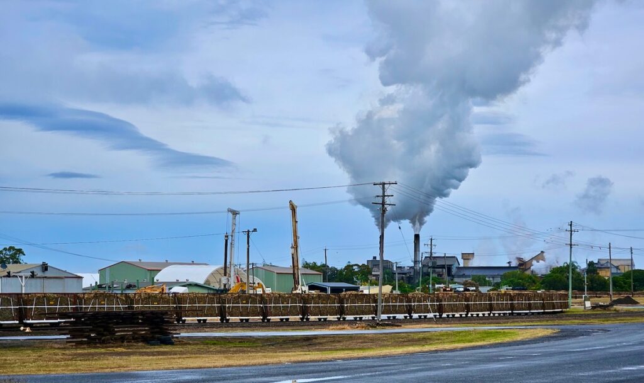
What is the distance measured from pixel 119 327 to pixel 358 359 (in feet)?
48.5

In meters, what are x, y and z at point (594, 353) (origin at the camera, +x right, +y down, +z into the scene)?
(9.84, 5.82, 27.95)

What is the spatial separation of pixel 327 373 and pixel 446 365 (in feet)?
14.1

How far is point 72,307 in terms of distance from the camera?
194 feet

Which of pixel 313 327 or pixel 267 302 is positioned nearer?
pixel 313 327

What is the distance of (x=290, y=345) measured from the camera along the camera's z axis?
3872 cm

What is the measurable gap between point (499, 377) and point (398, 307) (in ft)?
193

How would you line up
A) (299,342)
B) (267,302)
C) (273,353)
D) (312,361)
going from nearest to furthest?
(312,361), (273,353), (299,342), (267,302)

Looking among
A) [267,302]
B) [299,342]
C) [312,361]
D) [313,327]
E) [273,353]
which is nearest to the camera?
[312,361]

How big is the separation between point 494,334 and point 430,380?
28103 millimetres

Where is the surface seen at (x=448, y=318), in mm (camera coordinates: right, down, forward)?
(12640, 12703, 77625)

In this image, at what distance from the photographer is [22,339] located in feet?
127

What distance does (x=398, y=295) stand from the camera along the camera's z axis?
77875mm

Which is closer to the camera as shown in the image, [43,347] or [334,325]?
[43,347]

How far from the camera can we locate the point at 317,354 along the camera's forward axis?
2989cm

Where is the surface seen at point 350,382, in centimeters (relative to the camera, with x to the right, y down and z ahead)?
(67, 445, 1805)

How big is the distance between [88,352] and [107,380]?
44.1ft

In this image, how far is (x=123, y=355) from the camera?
3011 centimetres

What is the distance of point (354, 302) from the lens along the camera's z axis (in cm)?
7469

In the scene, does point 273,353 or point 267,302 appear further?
point 267,302

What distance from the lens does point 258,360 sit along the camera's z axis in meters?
26.7

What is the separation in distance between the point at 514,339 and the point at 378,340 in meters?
7.04

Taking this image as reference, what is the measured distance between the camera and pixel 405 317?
77.2 metres
